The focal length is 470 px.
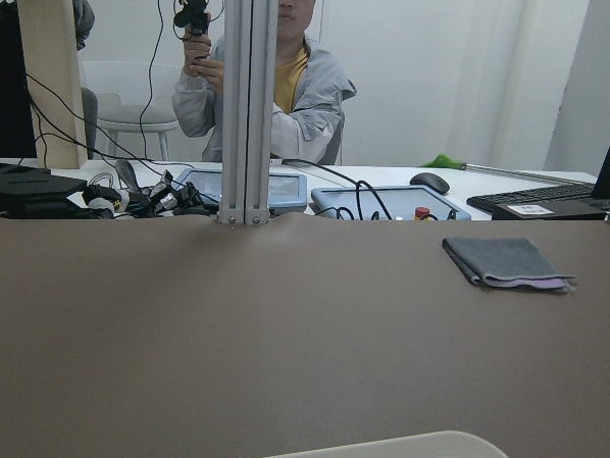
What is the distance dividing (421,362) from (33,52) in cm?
110.2

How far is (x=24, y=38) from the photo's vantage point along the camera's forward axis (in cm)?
105.9

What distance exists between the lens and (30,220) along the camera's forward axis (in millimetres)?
617

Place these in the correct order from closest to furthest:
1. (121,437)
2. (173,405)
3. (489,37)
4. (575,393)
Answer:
(121,437), (173,405), (575,393), (489,37)

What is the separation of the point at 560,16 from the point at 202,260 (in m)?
2.121

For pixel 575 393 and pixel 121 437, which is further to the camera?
pixel 575 393

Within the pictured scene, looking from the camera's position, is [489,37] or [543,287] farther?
[489,37]

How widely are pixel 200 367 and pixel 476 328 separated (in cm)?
26.7

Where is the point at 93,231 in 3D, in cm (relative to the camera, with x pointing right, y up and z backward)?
(-26.9, -0.3, -60.5)

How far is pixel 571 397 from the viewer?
38.2 centimetres

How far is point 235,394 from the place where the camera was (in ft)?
1.168

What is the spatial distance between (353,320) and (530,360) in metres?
0.163

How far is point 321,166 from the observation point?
4.298ft

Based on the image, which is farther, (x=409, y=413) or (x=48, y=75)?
(x=48, y=75)

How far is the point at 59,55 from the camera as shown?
3.577 ft

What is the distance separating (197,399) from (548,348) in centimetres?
32.3

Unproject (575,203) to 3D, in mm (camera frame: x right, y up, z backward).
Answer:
(582, 55, -1014)

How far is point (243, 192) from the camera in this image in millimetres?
638

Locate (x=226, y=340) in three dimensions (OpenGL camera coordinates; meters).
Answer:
(-0.069, -0.098, -0.418)

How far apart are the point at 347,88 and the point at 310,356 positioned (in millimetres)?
1173

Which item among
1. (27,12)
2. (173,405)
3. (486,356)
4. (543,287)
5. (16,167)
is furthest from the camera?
(27,12)

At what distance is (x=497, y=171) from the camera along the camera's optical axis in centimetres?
146.5

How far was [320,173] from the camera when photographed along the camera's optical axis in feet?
4.174
